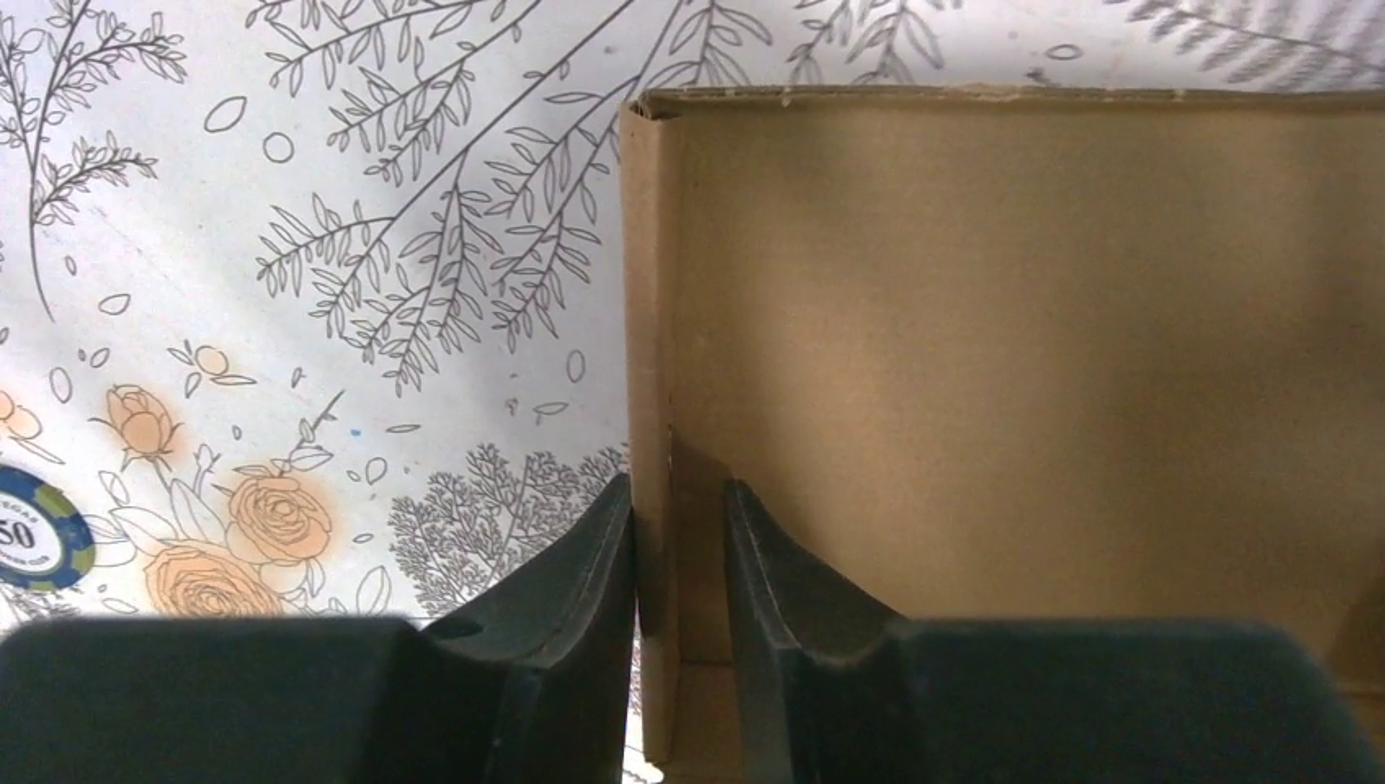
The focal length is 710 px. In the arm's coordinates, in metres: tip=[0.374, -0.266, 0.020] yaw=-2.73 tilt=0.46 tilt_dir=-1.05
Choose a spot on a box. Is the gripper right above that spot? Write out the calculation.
Box: pixel (1006, 302)
Where the gripper would land: (685, 488)
Error right in the image ≈ 0.061 m
Error up in the image ≈ 0.041 m
Image right, in the arm's axes = (cos(yaw), sin(yaw)) = (cos(-2.73), sin(-2.73)) = (-0.916, -0.400)
Image up, in the arm's axes = (-sin(yaw), cos(yaw)) = (0.400, -0.916)
Move = error right * image right + error up * image up = 0.061 * (-0.916, -0.400) + 0.041 * (0.400, -0.916) = (-0.039, -0.062) m
Goal = tip + move = (0.374, -0.266) + (-0.039, -0.062) = (0.335, -0.328) m
Distance to move = sqrt((-0.039)^2 + (-0.062)^2) = 0.073 m
Lined up (within 0.02 m)? 0.073 >= 0.02, so no
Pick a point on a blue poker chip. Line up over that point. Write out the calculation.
Blue poker chip: pixel (44, 531)
Where the gripper would land: (685, 488)
Error right in the image ≈ -0.172 m
Error up in the image ≈ -0.030 m
Image right, in the arm's axes = (cos(yaw), sin(yaw)) = (cos(-2.73), sin(-2.73)) = (-0.916, -0.400)
Image up, in the arm's axes = (-sin(yaw), cos(yaw)) = (0.400, -0.916)
Move = error right * image right + error up * image up = -0.172 * (-0.916, -0.400) + (-0.030) * (0.400, -0.916) = (0.146, 0.096) m
Goal = tip + move = (0.374, -0.266) + (0.146, 0.096) = (0.520, -0.170) m
Distance to move = sqrt(0.146^2 + 0.096^2) = 0.175 m
Lined up before the move (within 0.02 m)? 0.175 >= 0.02, so no
